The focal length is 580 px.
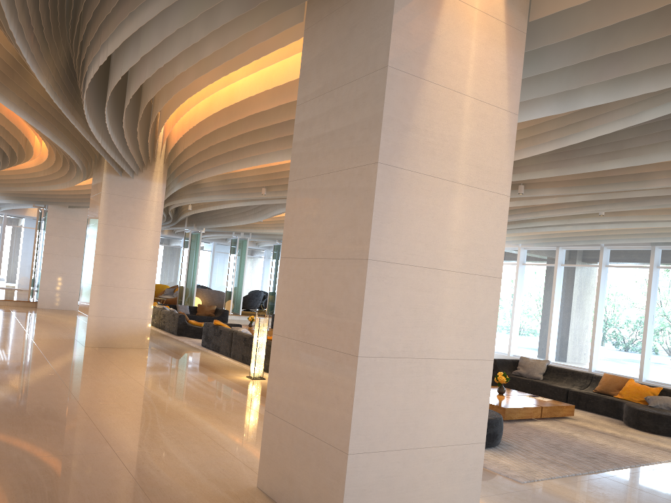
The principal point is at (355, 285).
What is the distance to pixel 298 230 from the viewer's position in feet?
14.9

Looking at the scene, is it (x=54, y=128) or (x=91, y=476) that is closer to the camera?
(x=91, y=476)

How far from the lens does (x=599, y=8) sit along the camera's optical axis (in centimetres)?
424

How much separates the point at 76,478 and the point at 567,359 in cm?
1410

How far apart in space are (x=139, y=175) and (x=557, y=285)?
11.3 meters

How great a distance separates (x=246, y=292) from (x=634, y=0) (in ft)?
95.7

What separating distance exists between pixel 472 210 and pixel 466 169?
296 millimetres

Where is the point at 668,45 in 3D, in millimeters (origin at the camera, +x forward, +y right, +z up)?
(4317, 2321, 1780)

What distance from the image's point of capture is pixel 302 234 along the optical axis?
4.47 meters

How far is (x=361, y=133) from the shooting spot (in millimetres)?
3912

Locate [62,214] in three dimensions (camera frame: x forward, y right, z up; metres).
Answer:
(19.92, -10.04, 2.42)

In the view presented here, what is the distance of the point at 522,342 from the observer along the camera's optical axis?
1742cm

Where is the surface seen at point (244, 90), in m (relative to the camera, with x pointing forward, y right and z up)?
(7.30, -1.40, 2.45)

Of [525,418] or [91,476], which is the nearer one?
[91,476]

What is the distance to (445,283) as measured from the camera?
4092 millimetres

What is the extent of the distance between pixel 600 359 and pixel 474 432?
12.3 metres

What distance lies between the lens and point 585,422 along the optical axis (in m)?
8.99

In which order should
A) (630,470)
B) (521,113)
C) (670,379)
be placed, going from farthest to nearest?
(670,379)
(630,470)
(521,113)

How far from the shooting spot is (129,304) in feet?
39.7

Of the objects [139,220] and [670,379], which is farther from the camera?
[670,379]

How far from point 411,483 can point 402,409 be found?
1.76ft

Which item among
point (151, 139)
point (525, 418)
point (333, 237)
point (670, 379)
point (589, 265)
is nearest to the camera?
point (333, 237)

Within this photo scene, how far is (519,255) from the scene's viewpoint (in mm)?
17525
